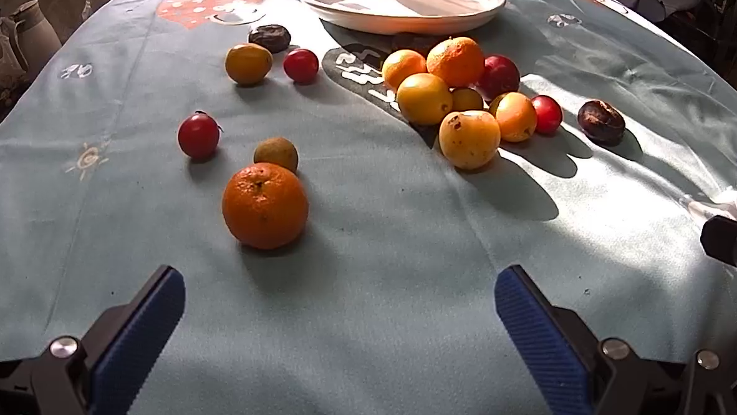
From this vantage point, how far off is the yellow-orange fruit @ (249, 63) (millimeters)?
I'd say 317 mm.
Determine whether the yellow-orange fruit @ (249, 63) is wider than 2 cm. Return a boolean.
true
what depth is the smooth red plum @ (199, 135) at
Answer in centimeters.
Maybe 24.9 cm.
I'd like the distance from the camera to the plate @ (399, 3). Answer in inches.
It's 17.7 in away.
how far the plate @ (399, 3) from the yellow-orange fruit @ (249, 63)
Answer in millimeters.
approx 234 mm
